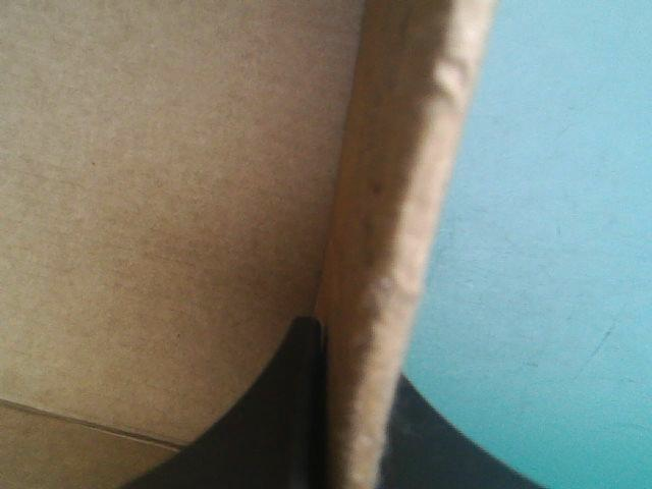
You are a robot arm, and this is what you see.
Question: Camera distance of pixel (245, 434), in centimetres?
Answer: Around 7.2 centimetres.

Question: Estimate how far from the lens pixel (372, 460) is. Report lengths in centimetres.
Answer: Around 6.6 centimetres.

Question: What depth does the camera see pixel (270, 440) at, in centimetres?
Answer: Around 7.0 centimetres.

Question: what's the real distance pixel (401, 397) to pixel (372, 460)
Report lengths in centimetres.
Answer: Around 1.9 centimetres.

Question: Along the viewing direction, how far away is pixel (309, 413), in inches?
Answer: Around 3.2 inches.

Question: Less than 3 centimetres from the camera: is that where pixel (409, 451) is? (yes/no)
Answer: No.

